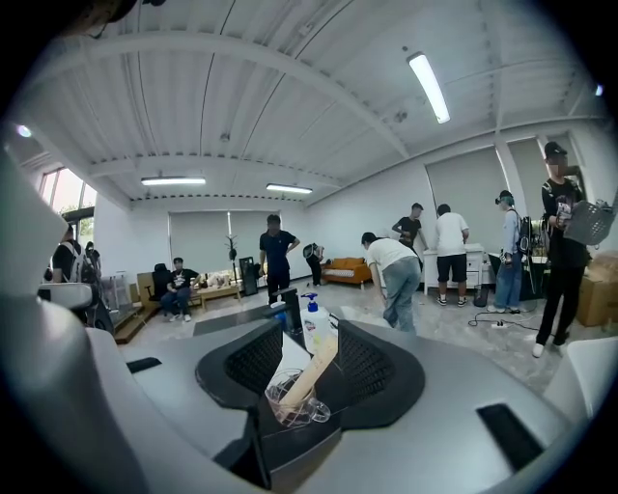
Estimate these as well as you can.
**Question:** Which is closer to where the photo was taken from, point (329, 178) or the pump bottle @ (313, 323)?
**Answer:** the pump bottle @ (313, 323)

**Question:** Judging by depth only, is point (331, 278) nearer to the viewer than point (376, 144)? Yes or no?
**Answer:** no

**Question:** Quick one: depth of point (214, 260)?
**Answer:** 3.79 m

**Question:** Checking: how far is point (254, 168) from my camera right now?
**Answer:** 2.49 m

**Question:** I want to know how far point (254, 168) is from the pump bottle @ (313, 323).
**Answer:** 2.95 m

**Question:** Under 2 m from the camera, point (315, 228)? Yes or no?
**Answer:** no

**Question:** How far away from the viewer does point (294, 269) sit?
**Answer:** 5.05 m

